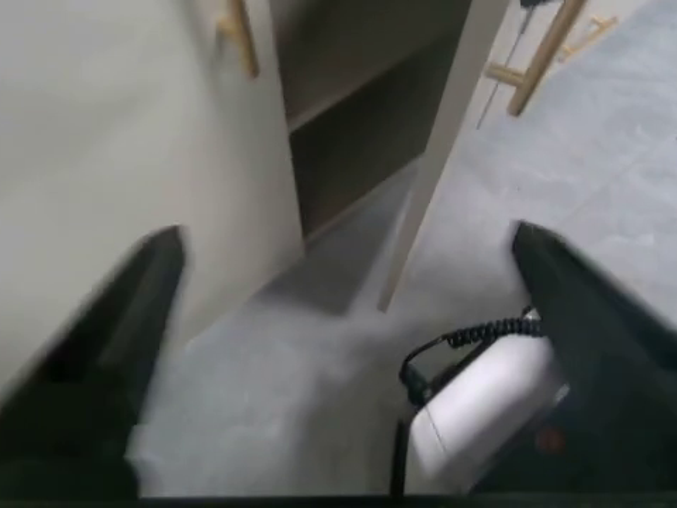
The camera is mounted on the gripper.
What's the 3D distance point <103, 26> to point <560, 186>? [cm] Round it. 91
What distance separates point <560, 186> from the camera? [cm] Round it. 95
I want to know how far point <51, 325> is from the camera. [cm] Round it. 41
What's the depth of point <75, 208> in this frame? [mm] 326
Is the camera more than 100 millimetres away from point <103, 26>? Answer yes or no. yes
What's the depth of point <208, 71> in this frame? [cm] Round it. 32
